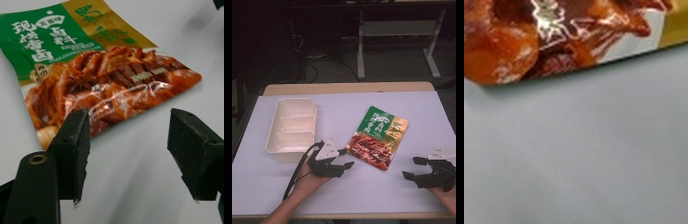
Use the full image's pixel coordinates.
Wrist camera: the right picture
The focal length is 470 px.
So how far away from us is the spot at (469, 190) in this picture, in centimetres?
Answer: Its depth is about 15.3 centimetres.
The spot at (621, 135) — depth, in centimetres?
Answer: Around 15.9 centimetres.
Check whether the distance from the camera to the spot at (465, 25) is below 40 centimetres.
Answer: yes
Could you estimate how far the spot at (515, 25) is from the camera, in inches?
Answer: It's roughly 7.2 inches from the lens.
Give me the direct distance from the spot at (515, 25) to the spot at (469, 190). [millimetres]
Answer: About 68 millimetres, straight-line.
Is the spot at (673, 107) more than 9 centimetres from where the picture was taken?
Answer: yes
